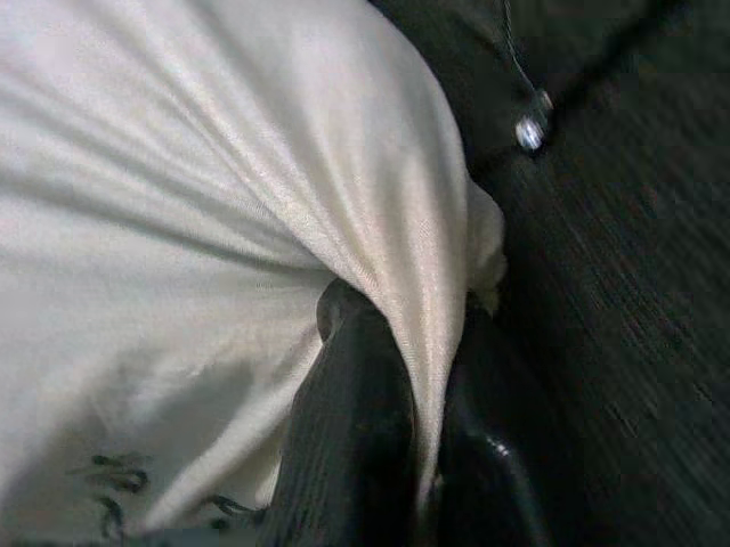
- Depth to the point at <242, 174>, please.
a. 2 cm
b. 9 cm
c. 6 cm
d. 4 cm
- b. 9 cm
- Find the depth of the point at <115, 293>.
a. 17 cm
b. 10 cm
- b. 10 cm
- How far is it from the point at <397, 182> over to the point at <115, 293>?
a. 14 cm
b. 7 cm
- b. 7 cm
- Say the depth of the point at <83, 329>.
a. 22 cm
b. 10 cm
- b. 10 cm
- Who is nearer to the camera, the point at <650, 60> or the point at <420, 472>?
a. the point at <420, 472>
b. the point at <650, 60>
- a. the point at <420, 472>
- Answer this for the image: the point at <629, 166> closer to the camera than the point at <397, 182>?
a. Yes
b. No
- b. No
- how far away is the point at <242, 174> from the point at <420, 472>
a. 1 cm
b. 2 cm
c. 6 cm
d. 3 cm
- c. 6 cm
